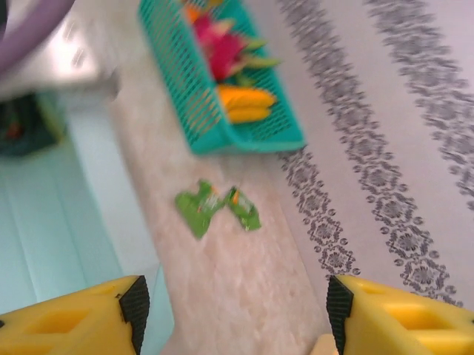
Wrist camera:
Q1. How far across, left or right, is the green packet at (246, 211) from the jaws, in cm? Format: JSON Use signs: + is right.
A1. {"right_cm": 1.6}

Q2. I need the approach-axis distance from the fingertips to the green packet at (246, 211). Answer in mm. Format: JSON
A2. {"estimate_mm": 347}

